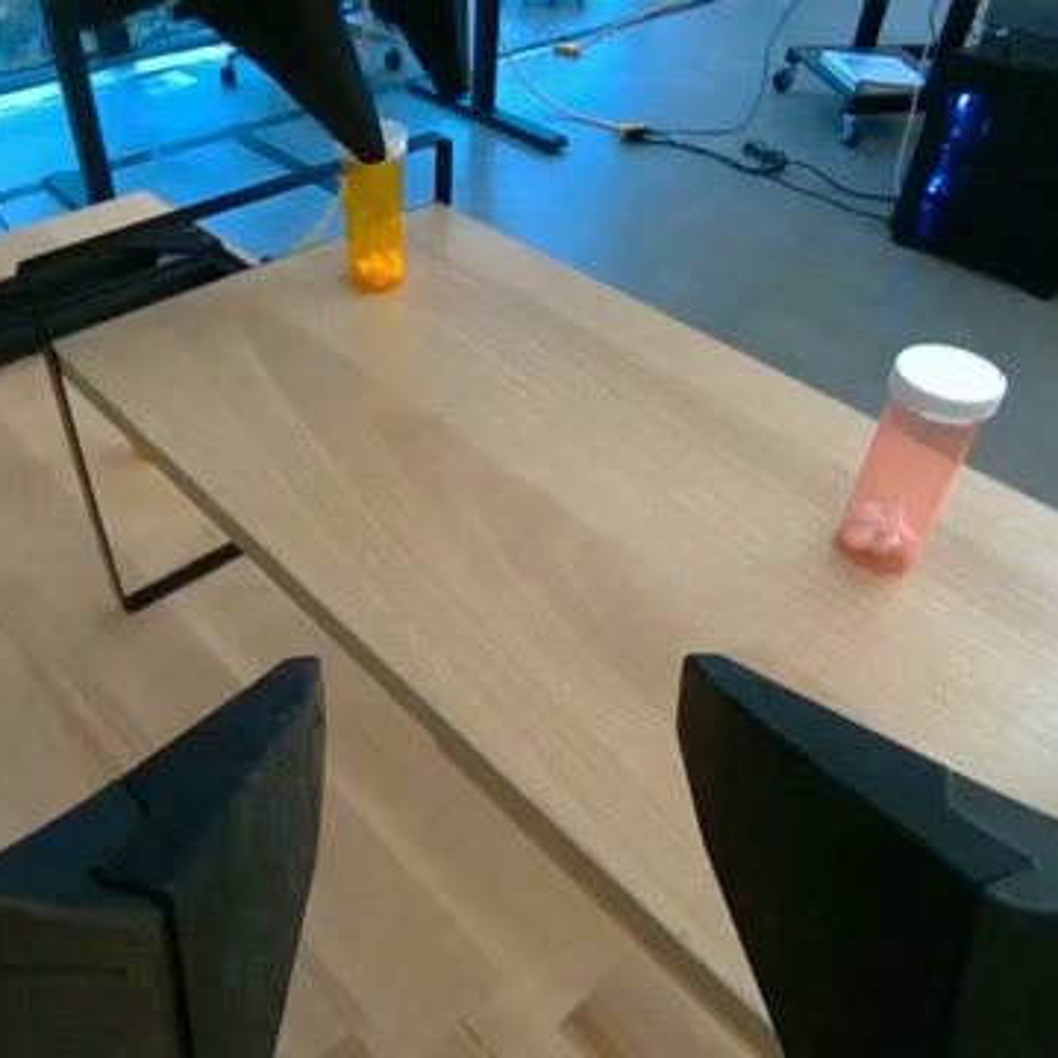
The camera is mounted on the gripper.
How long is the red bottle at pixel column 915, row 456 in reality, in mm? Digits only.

67

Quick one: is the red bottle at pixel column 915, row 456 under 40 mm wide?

Yes.

